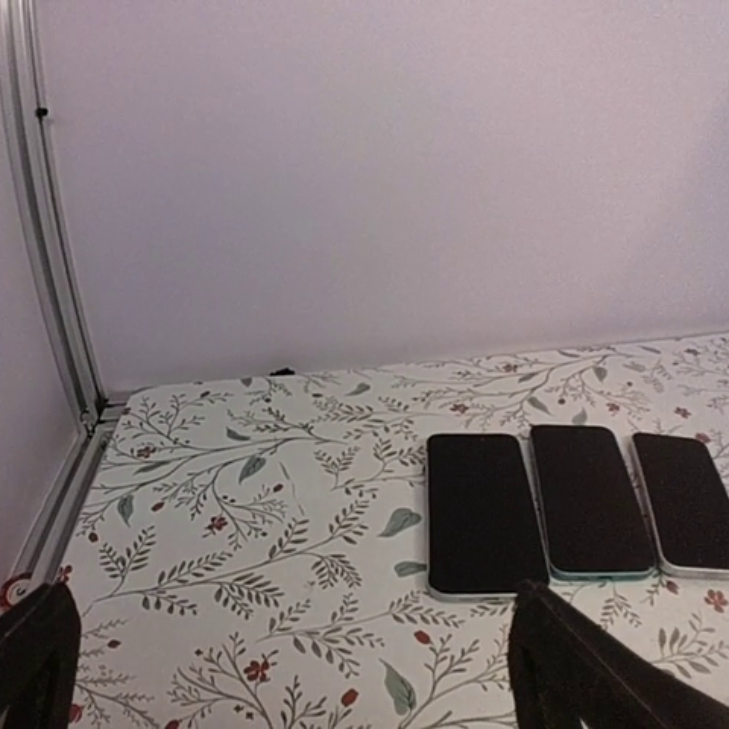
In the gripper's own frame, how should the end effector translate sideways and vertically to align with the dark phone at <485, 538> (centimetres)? 11.4 centimeters to the right, 12.9 centimeters down.
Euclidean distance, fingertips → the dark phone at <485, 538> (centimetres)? Around 22.5 centimeters.
